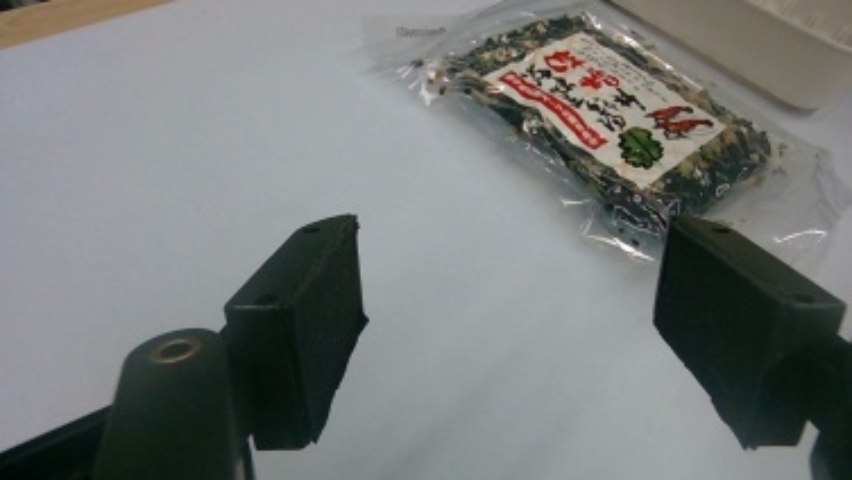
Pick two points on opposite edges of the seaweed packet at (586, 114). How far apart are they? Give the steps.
True size ≈ 25.6 cm
Endpoints: (454, 26), (799, 256)
Size in pixels = sqrt((799 - 454)^2 + (256 - 26)^2) = 415 px
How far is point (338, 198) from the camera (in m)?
0.246
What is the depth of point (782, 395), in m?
0.078
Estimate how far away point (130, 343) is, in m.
0.190
